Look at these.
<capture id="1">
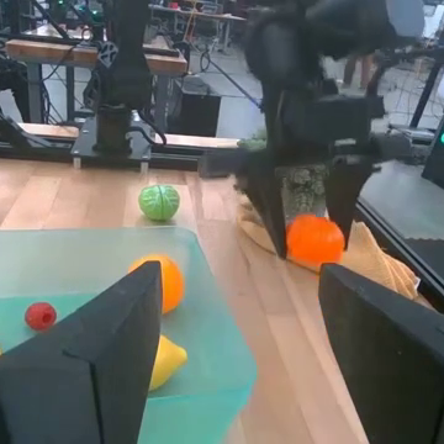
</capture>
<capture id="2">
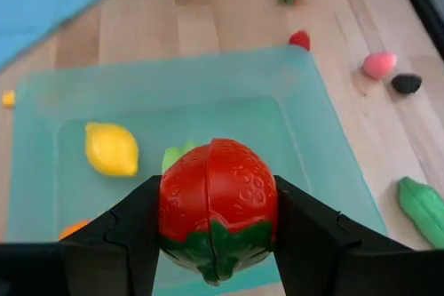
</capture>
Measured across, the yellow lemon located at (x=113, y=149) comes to 4.5 cm.
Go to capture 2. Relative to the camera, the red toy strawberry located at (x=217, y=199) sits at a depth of 8.3 cm.
